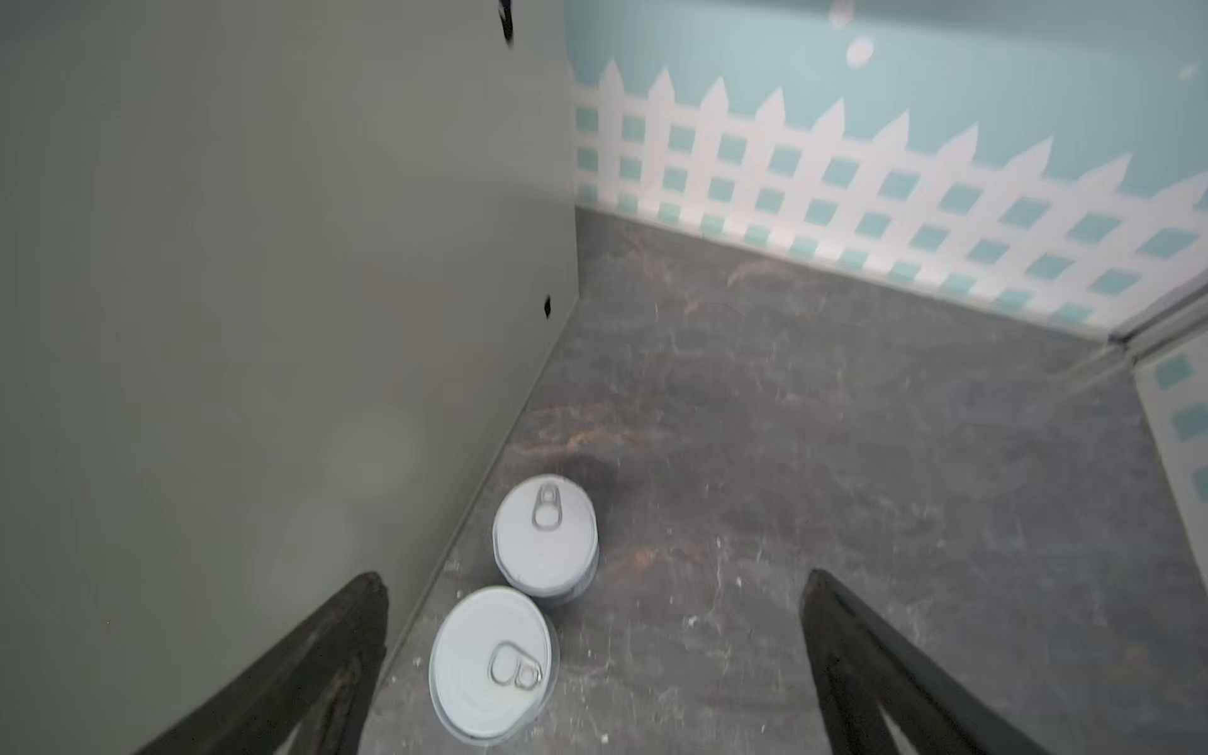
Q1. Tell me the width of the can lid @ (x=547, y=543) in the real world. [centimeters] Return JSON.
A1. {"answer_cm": 7.2}

